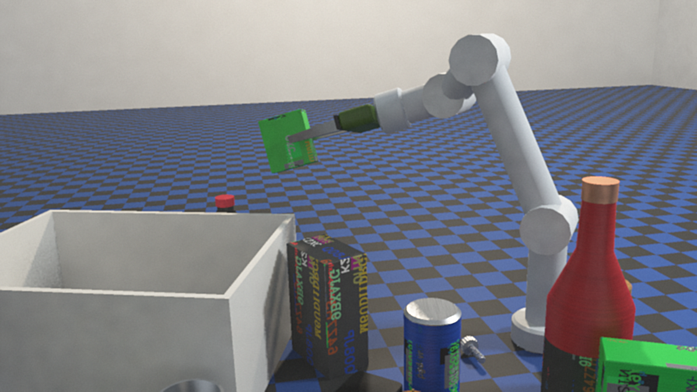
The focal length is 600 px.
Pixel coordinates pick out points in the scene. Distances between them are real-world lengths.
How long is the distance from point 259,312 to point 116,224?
348 millimetres

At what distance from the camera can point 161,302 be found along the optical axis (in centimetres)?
63.0

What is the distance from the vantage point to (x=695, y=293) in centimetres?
99.5

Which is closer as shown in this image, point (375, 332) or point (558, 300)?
point (558, 300)

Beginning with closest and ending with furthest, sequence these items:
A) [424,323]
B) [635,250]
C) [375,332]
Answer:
[424,323] → [375,332] → [635,250]

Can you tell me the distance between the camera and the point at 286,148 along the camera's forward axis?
0.95 m

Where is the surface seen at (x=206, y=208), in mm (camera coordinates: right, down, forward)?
(-371, 32, 1570)

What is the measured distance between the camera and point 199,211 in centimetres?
154.3

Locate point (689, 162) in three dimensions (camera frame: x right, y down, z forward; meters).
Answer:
(1.103, -0.107, 1.941)

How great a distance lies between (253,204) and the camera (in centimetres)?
159.5

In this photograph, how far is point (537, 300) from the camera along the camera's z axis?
2.685 ft

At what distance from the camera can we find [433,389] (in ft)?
2.23

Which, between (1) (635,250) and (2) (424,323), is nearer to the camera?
(2) (424,323)

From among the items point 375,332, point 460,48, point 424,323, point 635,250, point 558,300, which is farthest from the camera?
point 635,250

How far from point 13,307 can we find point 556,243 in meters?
0.65

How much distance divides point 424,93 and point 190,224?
406mm

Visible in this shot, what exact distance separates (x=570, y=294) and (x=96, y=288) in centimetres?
75.5

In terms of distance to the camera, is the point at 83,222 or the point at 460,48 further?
the point at 83,222

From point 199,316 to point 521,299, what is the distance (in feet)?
1.88

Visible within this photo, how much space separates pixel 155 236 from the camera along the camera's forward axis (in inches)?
36.91

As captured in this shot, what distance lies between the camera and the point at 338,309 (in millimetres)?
757

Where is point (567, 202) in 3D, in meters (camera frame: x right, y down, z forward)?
(0.297, 0.009, 0.814)

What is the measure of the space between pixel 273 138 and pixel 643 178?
1268 millimetres
